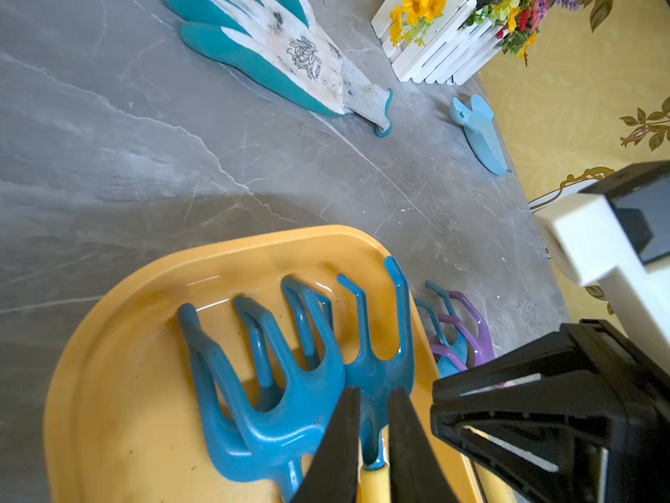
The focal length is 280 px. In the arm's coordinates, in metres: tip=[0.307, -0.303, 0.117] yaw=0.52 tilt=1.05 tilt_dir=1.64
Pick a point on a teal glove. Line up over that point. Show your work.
Teal glove: at (269, 39)
Spot straight below the gripper: (267, 392)
Error right in the picture ≈ -0.042 m
Error up in the picture ≈ 0.263 m
Picture right, in the arm's axes = (cos(yaw), sin(yaw)) = (cos(0.52), sin(0.52)) = (0.868, 0.497)
Picture up, in the arm's axes = (-sin(yaw), cos(yaw)) = (-0.497, 0.868)
Move = error right × picture right + error up × picture up = -0.042 × (0.868, 0.497) + 0.263 × (-0.497, 0.868) = (-0.167, 0.207) m
New position = tip + move = (0.307, -0.303) + (-0.167, 0.207) = (0.140, -0.096) m
Distance to move = √((-0.167)² + 0.207²) = 0.266 m
Lined up already (within 0.02 m)? 0.266 ≥ 0.02, so no
